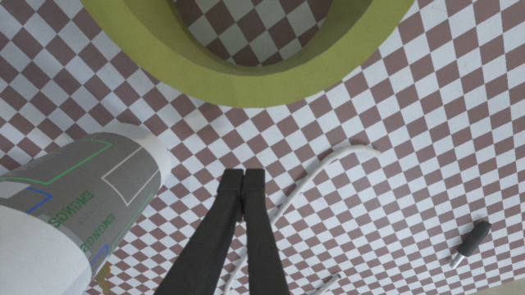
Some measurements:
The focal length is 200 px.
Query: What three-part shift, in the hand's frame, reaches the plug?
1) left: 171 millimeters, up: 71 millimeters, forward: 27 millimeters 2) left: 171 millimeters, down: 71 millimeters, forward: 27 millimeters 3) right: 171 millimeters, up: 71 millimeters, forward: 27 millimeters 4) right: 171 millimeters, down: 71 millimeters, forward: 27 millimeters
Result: 4
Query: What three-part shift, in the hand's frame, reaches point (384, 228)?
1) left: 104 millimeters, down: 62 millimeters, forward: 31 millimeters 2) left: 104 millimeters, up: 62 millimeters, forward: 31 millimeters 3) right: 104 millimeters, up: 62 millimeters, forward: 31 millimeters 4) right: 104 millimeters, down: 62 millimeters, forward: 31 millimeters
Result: 4
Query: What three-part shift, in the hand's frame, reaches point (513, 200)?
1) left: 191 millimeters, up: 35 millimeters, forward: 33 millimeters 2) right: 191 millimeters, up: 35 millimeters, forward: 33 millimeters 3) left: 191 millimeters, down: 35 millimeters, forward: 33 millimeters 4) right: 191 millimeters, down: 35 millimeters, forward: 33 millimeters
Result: 4
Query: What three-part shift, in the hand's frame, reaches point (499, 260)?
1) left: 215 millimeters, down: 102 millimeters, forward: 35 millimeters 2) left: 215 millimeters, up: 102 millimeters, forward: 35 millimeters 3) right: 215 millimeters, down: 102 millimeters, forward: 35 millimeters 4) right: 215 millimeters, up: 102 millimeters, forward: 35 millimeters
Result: 3
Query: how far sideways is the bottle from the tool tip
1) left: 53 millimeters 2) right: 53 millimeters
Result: 1
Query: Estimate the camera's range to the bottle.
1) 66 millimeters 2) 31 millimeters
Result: 1
